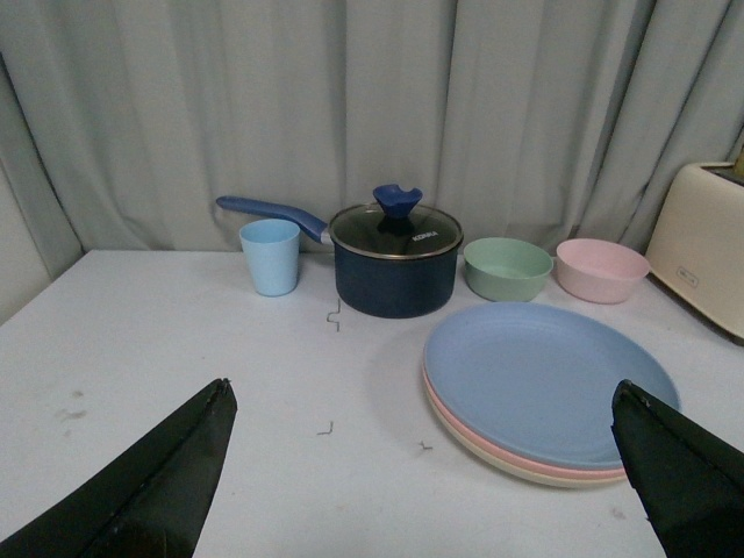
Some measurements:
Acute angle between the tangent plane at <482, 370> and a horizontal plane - 4°
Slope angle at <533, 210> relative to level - 83°
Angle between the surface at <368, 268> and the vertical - 8°
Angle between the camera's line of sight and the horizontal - 29°
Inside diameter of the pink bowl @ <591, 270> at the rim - 4.6 inches
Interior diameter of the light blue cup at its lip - 2.7 inches
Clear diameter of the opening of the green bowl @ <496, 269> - 4.4 inches
